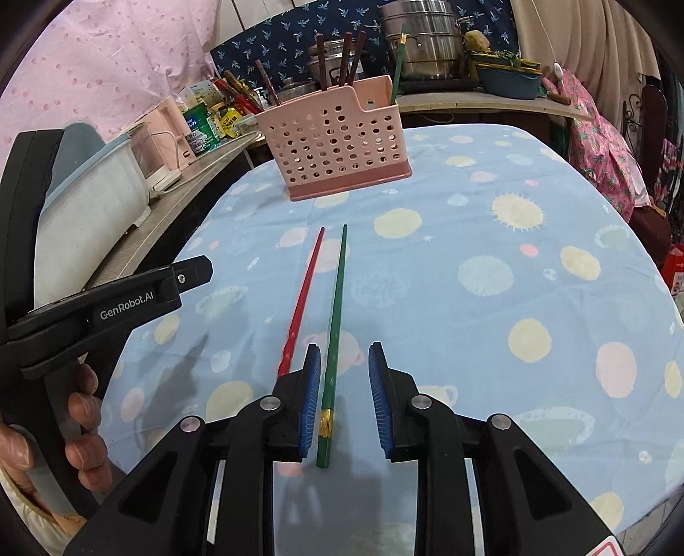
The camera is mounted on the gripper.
The point at (248, 239): less than 60 cm from camera? Answer yes or no.
Yes.

Quick one: depth of the point at (566, 320)? Give it in centimeters. Leave out the unit.
14.7

I wonder if the point at (328, 334) is further away from the camera than the point at (330, 261). Answer yes or no.
No.

How far back from the lens is the point at (537, 349)? Give it in centimeters. Leave out the unit.
14.5

